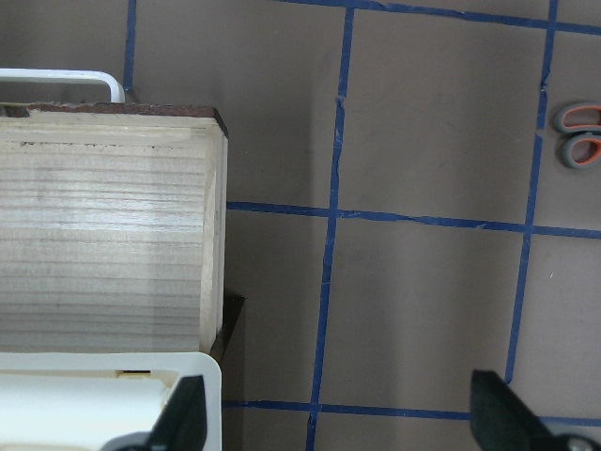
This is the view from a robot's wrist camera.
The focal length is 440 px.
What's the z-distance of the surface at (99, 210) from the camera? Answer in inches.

15.4 inches

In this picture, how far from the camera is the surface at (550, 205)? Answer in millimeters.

526 millimeters

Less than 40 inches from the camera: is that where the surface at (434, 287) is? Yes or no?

yes

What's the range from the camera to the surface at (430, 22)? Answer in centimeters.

50.1 centimeters

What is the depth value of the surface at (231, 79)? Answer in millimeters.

498 millimeters

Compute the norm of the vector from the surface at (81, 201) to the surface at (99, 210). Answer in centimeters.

1.8 centimeters

